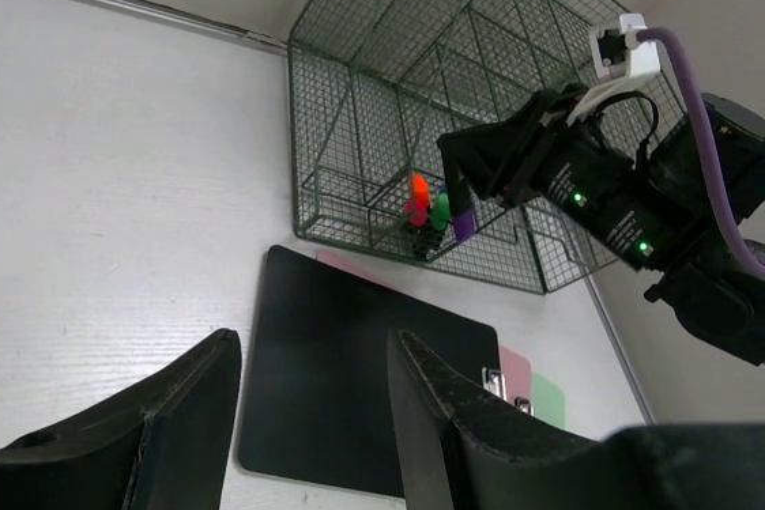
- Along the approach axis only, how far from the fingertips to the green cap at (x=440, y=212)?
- 32.0 cm forward.
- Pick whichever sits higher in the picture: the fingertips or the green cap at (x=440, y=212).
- In the picture, the green cap at (x=440, y=212) appears higher than the fingertips.
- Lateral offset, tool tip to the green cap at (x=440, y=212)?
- Best guess: 11.7 cm to the right.
